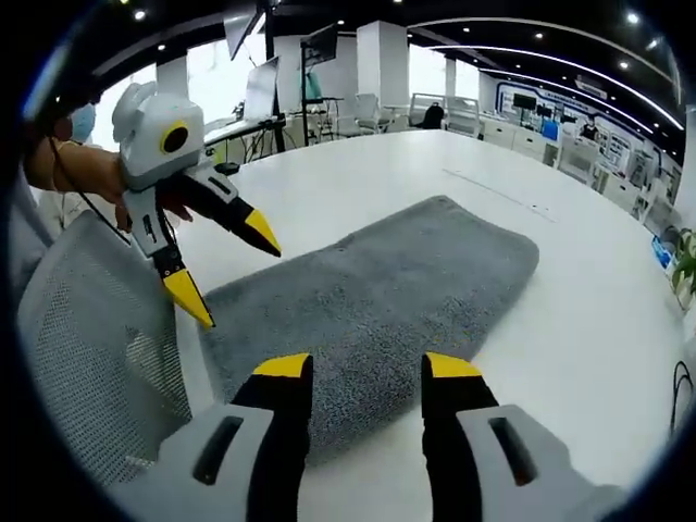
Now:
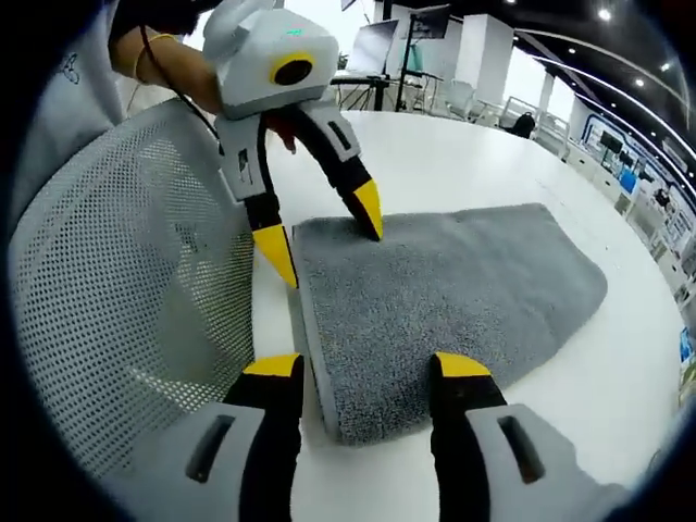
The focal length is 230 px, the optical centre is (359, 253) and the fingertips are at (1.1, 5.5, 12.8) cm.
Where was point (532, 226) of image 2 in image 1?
[431, 223]
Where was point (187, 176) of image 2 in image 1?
[111, 279]
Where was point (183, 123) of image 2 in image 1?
[95, 231]
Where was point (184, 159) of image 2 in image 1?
[103, 264]
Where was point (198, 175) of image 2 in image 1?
[118, 276]
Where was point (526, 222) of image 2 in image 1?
[424, 221]
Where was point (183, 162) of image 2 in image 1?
[103, 267]
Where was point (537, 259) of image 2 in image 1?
[443, 254]
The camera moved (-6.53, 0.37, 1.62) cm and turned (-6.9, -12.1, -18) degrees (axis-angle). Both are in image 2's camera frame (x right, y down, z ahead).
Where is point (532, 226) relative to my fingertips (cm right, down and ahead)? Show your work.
Match in image 1: (431, 223)
Lens distortion: too large to triangulate
Depth ~ 23.5 cm
Right of the camera ~ 22.3 cm
Down from the camera ~ -3.4 cm
From the fingertips = (right, down, depth) - fingertips = (22.3, -3.4, 23.5) - (1.1, 5.5, 12.8) = (21.2, -8.9, 10.7) cm
If I closed now, would that point be between the fingertips? no
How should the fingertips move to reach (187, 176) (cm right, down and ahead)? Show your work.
Match in image 1: (111, 279)
Lens distortion: too large to triangulate
Depth ~ 15.2 cm
Right of the camera ~ -15.2 cm
Down from the camera ~ -6.7 cm
From the fingertips = (right, down, depth) - fingertips = (-15.2, -6.7, 15.2) - (1.1, 5.5, 12.8) = (-16.3, -12.2, 2.4) cm
If I closed now, would that point be between the fingertips? no
